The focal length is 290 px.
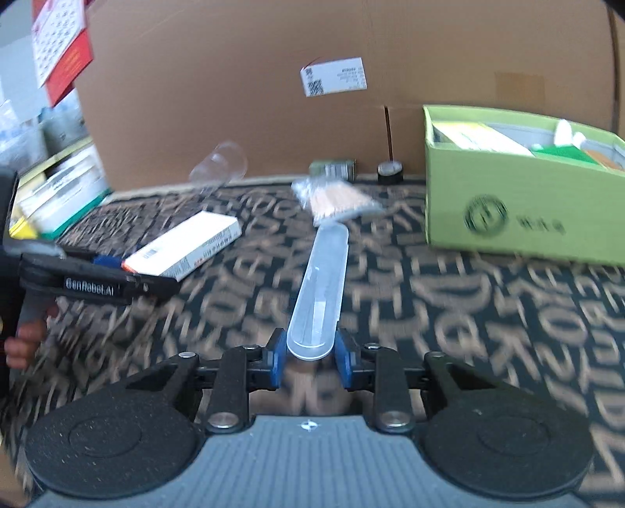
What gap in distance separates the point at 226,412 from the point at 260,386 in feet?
0.124

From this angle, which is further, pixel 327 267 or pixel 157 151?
pixel 157 151

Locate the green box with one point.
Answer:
(520, 211)

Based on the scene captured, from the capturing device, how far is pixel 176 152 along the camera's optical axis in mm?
486

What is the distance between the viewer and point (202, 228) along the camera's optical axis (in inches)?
11.83

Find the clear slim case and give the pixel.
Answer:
(320, 281)

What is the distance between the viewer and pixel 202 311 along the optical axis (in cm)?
23.7

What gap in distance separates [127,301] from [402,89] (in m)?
0.357

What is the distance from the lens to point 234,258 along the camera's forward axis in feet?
0.952

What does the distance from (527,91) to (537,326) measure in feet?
0.895

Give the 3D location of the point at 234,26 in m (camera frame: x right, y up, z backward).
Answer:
(-0.103, 0.332, -0.295)

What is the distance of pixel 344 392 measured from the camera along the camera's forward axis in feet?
0.527

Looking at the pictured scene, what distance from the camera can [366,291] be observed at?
223 millimetres

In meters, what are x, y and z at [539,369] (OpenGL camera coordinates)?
(0.150, -0.068, -0.134)

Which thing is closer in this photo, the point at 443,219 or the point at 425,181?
the point at 443,219

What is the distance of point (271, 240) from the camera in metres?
0.302

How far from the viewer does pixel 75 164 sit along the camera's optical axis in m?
0.549

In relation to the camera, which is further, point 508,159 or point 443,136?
point 443,136

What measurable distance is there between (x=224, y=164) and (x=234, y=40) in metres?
0.203
